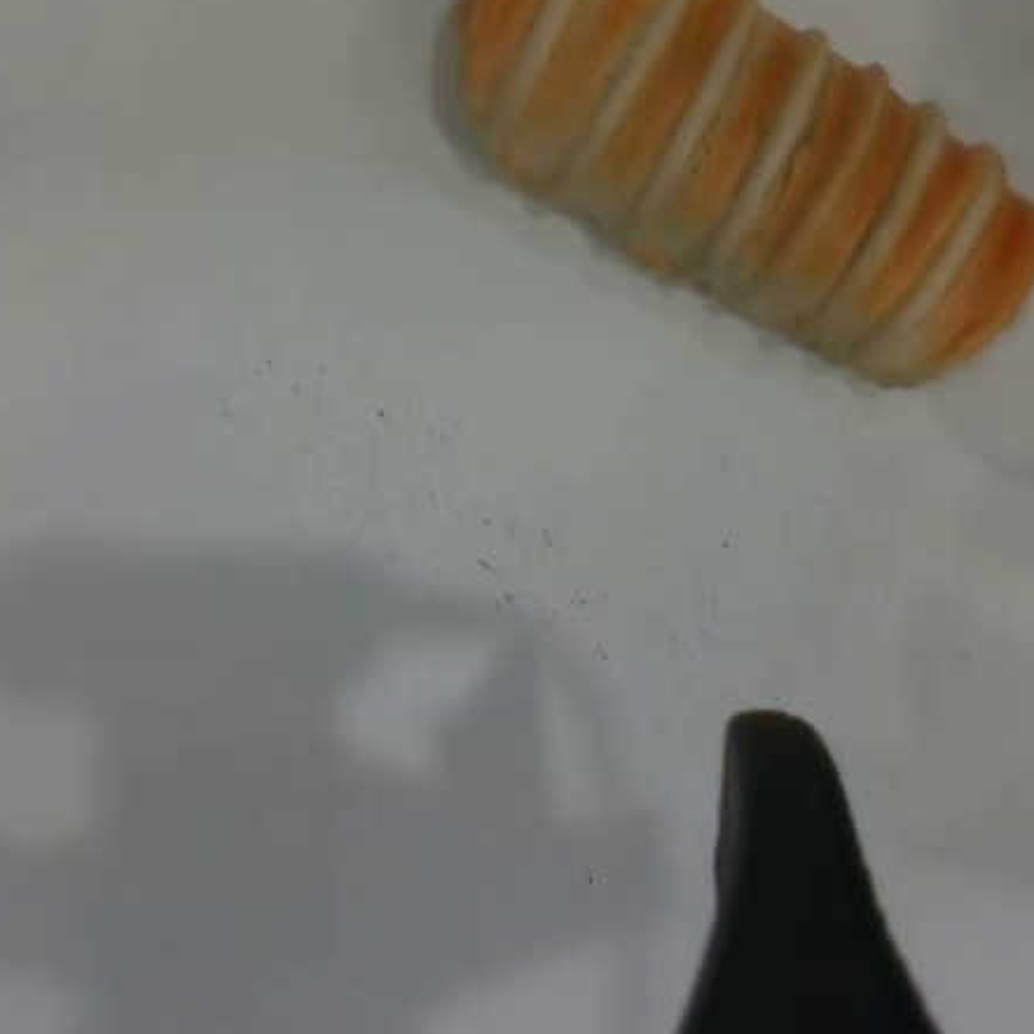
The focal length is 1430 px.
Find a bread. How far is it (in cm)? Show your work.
Position in the image: (759, 167)
Edge pixels: (662, 273), (810, 32)
Size in pixels = √((810 - 662)² + (273 - 32)²) = 283 px
Actual size ≈ 5.6 cm
Distance from the camera = focal length × actual size / size in pixels = 1430 × 5.6 / 283 = 28.3 cm
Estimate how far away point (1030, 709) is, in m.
0.317
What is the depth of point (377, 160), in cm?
30.9
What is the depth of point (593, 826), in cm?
29.4
